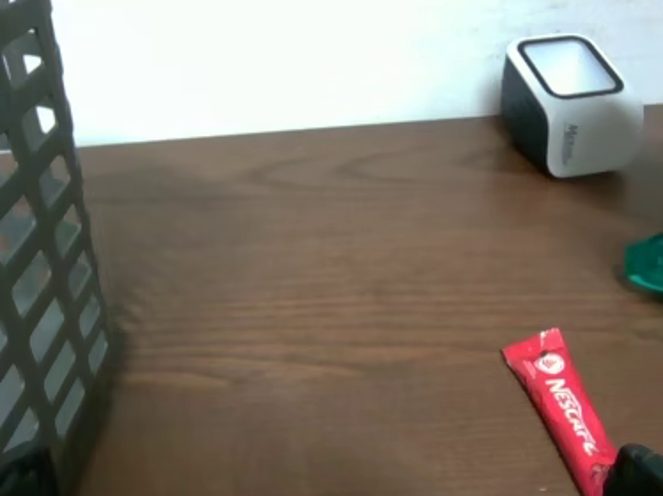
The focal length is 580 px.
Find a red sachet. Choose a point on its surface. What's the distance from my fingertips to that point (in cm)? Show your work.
Where the fingertips would meet: at (320, 475), depth ≈ 9.5 cm
Red sachet: at (538, 358), depth ≈ 31.3 cm
Forward = object depth - fingertip depth = 31.3 - 9.5 = 21.8 cm
Right of the fingertips ≈ 11.6 cm
Down from the fingertips ≈ 1.4 cm
Distance = sqrt(forward^2 + right^2 + down^2) = sqrt(21.8^2 + 11.6^2 + 1.4^2) = 24.7 cm
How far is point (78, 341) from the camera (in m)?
0.26
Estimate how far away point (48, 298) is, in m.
0.22
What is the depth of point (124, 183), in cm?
51.9
